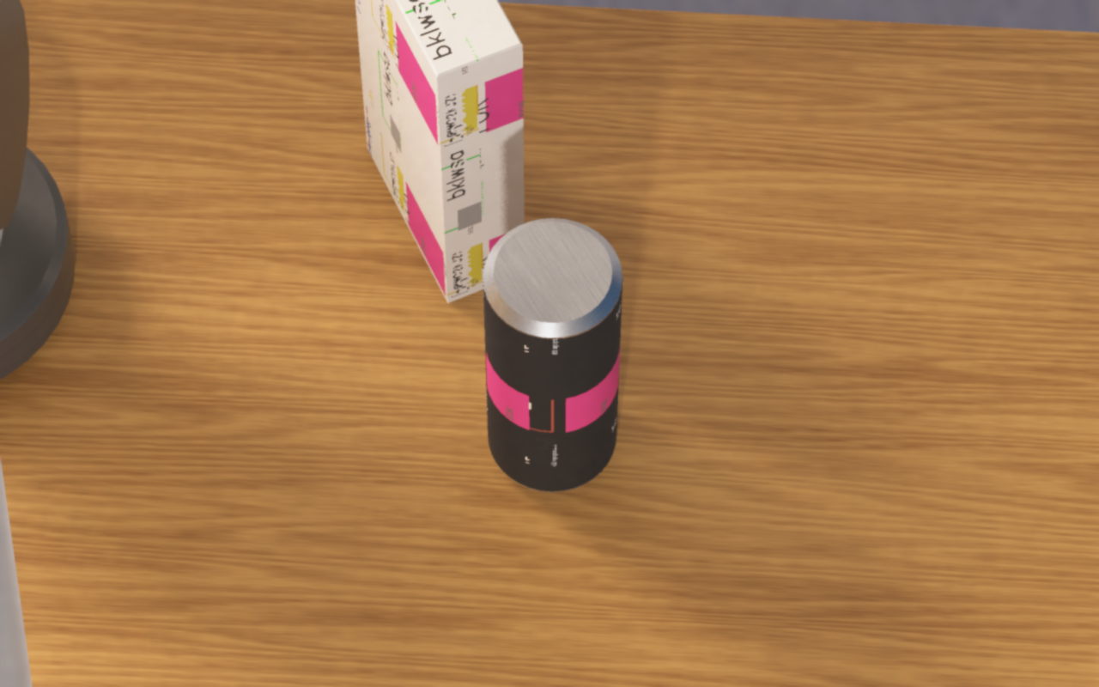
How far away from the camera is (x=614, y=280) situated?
1.300 metres

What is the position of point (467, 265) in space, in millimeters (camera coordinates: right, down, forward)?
(-34, -32, 1430)

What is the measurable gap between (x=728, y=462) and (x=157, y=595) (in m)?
0.239

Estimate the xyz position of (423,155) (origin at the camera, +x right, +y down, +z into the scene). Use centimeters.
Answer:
(-5.1, -7.6, 138.1)

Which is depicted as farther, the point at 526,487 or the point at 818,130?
the point at 818,130

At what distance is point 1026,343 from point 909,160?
0.102m

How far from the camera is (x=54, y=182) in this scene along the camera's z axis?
1441 mm

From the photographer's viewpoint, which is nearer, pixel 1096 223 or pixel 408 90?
pixel 408 90

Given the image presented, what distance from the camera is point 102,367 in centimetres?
143.4

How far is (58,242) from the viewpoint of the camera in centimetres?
142.4

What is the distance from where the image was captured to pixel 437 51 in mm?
1308

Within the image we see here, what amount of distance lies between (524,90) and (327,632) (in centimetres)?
27.3

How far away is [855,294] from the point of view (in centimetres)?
145.2

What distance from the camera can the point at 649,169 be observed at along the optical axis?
1.483 metres

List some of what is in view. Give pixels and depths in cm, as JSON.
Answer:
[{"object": "box", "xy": [446, 126], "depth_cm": 133.5}]

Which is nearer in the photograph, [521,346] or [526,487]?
[521,346]

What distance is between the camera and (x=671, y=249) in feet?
4.800
